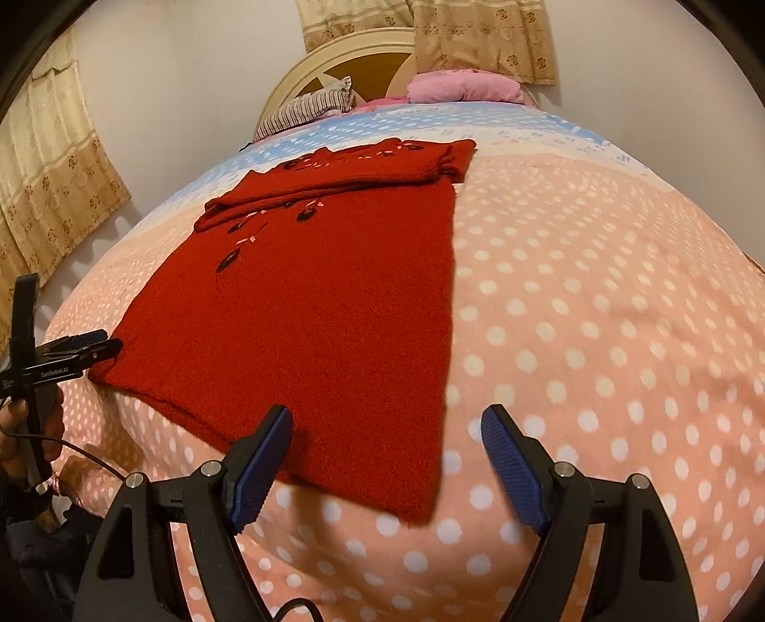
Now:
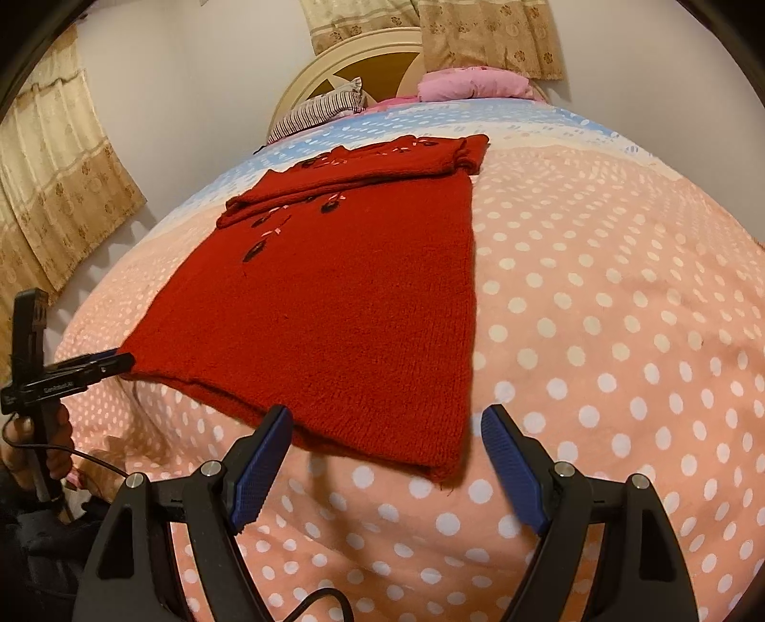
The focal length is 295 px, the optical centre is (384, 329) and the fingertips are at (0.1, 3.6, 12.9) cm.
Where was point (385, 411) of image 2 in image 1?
[352, 450]
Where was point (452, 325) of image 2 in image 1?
[426, 354]
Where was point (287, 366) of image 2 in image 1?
[258, 391]
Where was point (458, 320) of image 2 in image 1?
[433, 349]
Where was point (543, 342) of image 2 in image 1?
[522, 376]
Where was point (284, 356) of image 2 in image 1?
[255, 380]
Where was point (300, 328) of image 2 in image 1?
[273, 350]
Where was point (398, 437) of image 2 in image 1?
[364, 480]
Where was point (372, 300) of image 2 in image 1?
[347, 323]
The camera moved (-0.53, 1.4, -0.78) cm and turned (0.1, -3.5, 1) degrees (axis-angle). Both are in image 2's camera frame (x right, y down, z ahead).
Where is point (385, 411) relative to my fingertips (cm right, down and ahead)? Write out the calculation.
In image 1: (352, 450)
Lens distortion: too large to triangulate
Depth by eye ~ 12.0 cm
Right of the camera = (x - centre x) * depth / focal length = (385 - 384) * 12.0 / 295 = 0.0 cm
Down from the camera = (y - centre y) * depth / focal length = (411 - 329) * 12.0 / 295 = 3.3 cm
Offset = (right, down, depth) - fingertips = (0.0, 3.3, 12.0) - (0.1, 3.6, 12.9) = (-0.1, -0.3, -0.9) cm
Between the fingers? yes
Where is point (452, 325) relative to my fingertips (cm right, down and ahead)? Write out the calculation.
In image 1: (426, 354)
Lens distortion: small
Corrected for the turn = (426, 354) rotated by (-0.1, 3.5, -1) degrees = (445, 354)
Disparity in y = 354 - 325 = 29 px
Pixels from centre = 354 - 329 = 25 px
Depth = (focal length * move down - pixels from centre * move ahead) / disparity = (295 * 1.4 - 25 * (-0.78)) / 29 = (413 - (-19.5)) / 29 = 432.5 / 29 = 14.9 cm
Right of the camera = (x - centre x) * depth / focal length = (452 - 384) * 14.9 / 295 = 3.4 cm
Down from the camera = (y - centre y) * depth / focal length = (325 - 329) * 14.9 / 295 = -0.2 cm
Offset = (right, down, depth) - fingertips = (3.4, -0.2, 14.9) - (0.1, 3.6, 12.9) = (3.3, -3.8, 2.0) cm
Between the fingers? no
